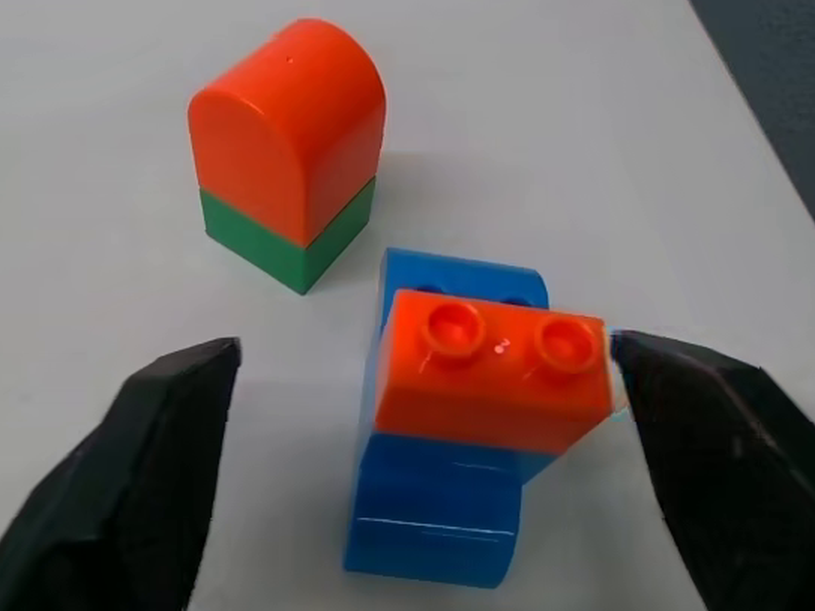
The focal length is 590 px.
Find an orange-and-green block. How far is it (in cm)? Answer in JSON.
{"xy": [287, 155], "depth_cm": 11.8}
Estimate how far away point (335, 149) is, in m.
0.13
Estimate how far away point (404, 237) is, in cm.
16.5
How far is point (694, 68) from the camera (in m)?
0.24
